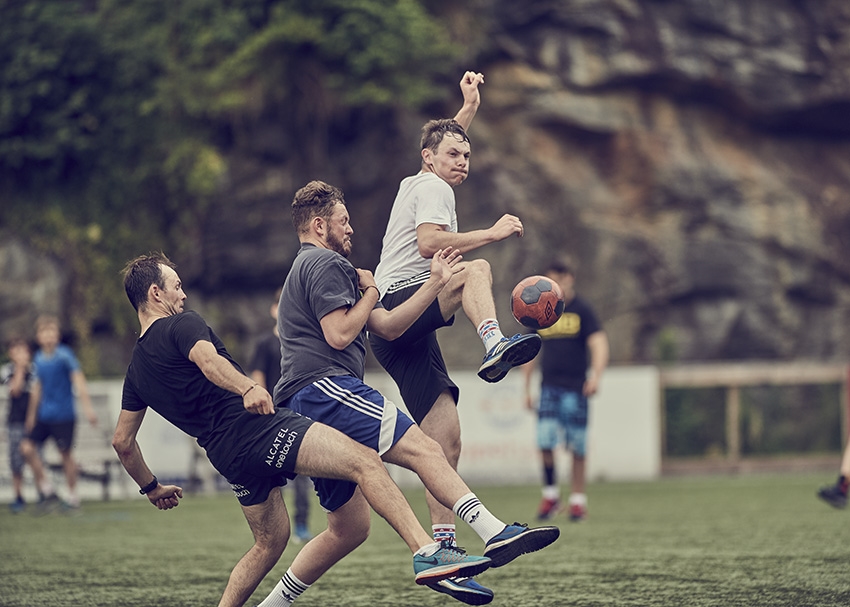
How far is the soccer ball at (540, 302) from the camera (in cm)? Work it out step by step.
Edge pixels: (537, 275), (537, 330)
True span ≈ 29.0 cm
Span in pixels = 330 - 275 = 55 px
Focal length ≈ 2460 px
Distance from the camera = focal length * true span / span in pixels = 2460 * 29.0 / 55 = 1297.1 cm
